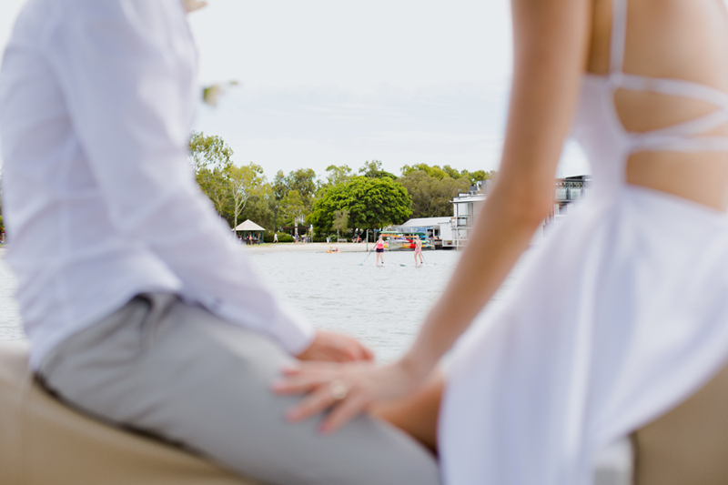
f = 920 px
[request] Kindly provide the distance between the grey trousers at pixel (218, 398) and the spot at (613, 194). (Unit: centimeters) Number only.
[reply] 56.0
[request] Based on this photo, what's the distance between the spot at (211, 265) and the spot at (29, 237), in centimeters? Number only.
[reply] 23.2
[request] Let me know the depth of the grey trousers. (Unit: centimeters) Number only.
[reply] 115.1
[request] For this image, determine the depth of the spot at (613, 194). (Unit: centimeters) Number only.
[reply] 115.6
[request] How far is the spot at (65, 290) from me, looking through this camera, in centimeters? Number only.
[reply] 115.3
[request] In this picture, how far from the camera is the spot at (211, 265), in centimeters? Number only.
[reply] 115.4
